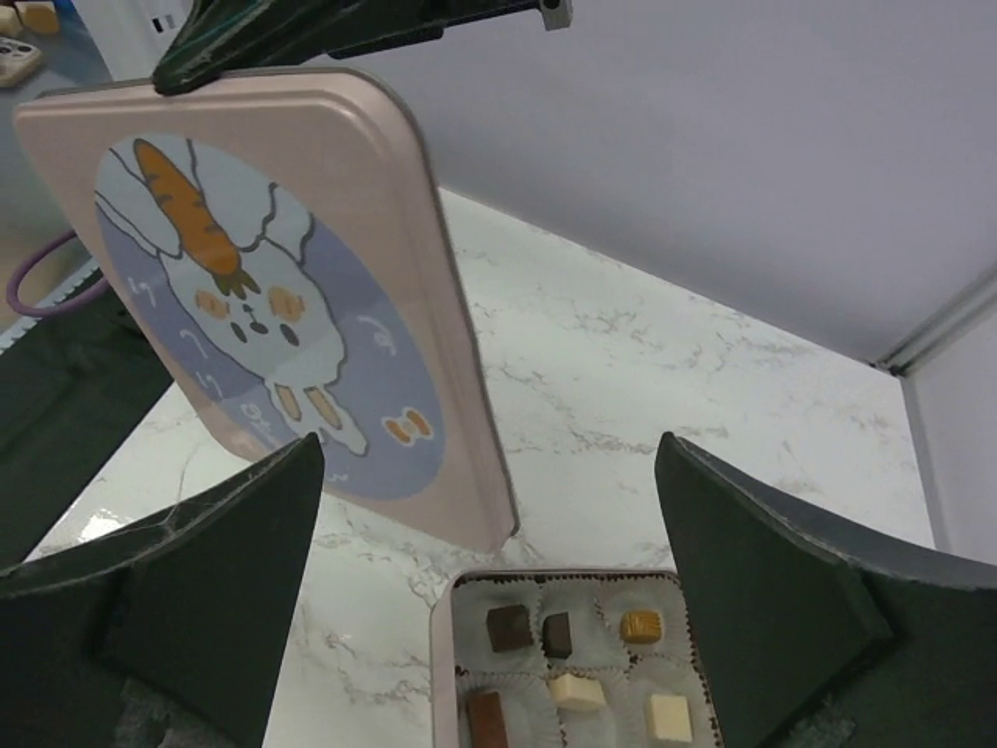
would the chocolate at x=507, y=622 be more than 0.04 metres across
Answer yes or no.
No

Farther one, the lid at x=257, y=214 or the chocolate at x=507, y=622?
chocolate

